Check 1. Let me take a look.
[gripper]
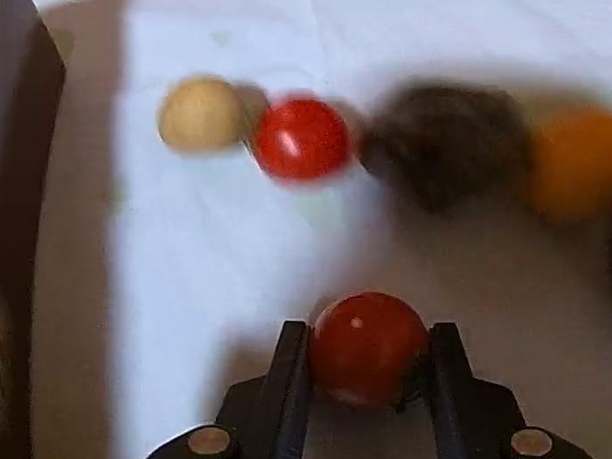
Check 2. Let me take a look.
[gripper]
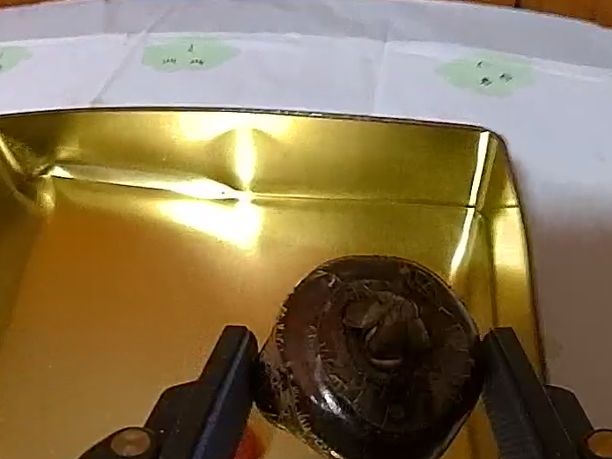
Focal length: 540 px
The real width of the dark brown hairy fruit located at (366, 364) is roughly 4.4 cm.
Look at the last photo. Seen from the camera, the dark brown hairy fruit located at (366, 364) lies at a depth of 10.0 cm.
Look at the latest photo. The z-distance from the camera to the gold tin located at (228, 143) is 24.9 cm.
